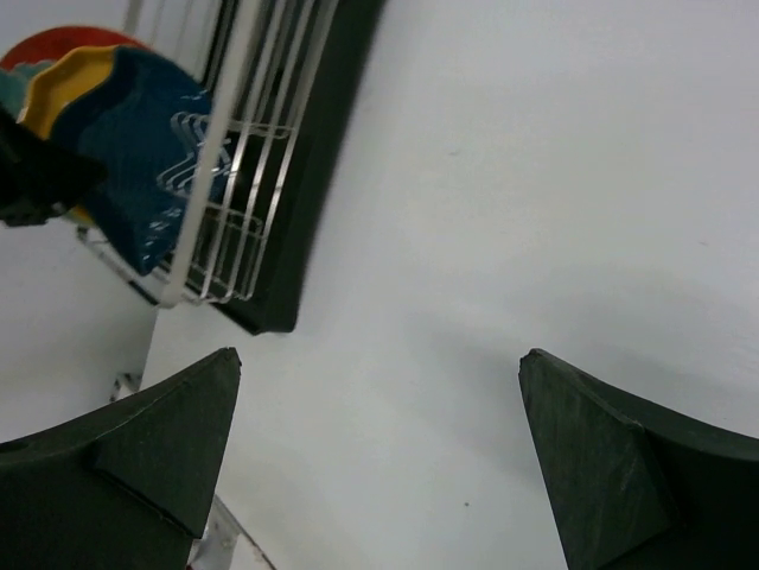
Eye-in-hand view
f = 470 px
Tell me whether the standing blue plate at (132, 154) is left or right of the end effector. The side of the gripper that the standing blue plate at (132, 154) is on is the left.
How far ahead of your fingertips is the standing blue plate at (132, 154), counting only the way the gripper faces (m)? Along the gripper's pointing direction, the standing blue plate at (132, 154) lies ahead of the fingertips by 0.319m.
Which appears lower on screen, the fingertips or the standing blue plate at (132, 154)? In the 2D image, the fingertips appear lower than the standing blue plate at (132, 154).
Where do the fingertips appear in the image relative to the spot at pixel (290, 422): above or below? The fingertips appear above the spot at pixel (290, 422) in the image.
